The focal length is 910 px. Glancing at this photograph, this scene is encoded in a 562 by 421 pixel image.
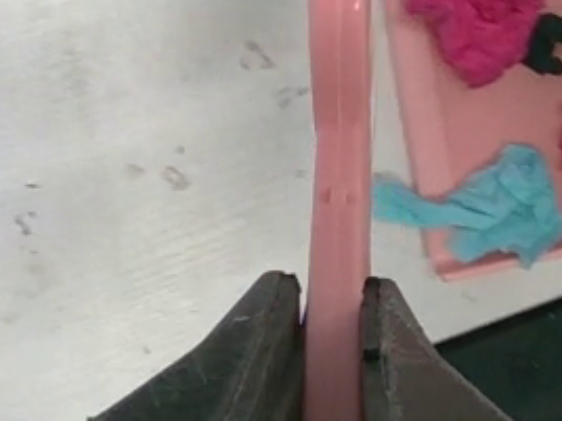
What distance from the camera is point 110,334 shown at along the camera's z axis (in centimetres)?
38.7

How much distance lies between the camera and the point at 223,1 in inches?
14.66

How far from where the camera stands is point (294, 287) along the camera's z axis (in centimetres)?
13.5

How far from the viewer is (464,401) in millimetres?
91

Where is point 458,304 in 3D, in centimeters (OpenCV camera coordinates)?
(8.3, 4.3, 41.5)

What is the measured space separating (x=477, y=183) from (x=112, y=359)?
0.174 metres

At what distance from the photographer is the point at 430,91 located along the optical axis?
0.393 metres

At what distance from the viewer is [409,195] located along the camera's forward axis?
39.7 cm

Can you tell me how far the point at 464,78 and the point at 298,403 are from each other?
29.4cm

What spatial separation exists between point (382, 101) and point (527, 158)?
7.0cm

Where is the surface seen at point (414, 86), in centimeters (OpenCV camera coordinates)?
(5.9, -5.4, 39.1)

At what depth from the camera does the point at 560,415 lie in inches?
17.06

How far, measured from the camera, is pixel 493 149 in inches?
15.84

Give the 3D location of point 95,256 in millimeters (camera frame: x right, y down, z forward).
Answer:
(-75, 19, 380)

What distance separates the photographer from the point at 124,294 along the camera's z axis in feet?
1.263
